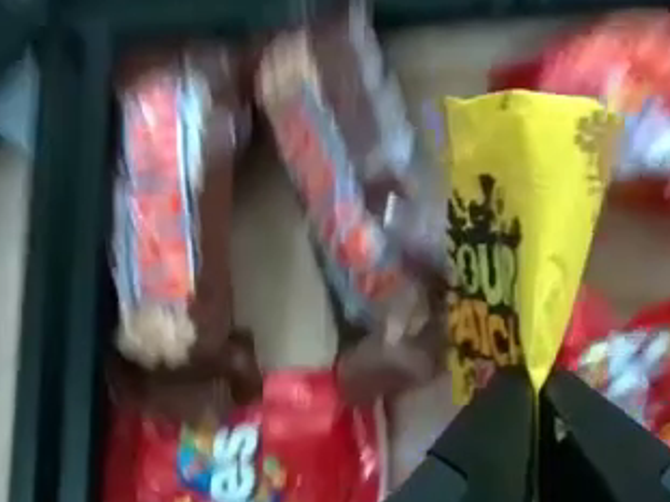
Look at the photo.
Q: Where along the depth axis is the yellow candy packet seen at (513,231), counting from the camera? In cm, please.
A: ~10.5 cm
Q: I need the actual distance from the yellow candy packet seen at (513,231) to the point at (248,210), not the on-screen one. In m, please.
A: ~0.102 m
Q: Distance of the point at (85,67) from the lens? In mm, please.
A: ~199 mm
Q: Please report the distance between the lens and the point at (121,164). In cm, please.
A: ~18.4 cm
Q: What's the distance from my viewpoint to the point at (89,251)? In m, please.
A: ~0.183 m
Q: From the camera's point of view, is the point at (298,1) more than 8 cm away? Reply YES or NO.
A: YES
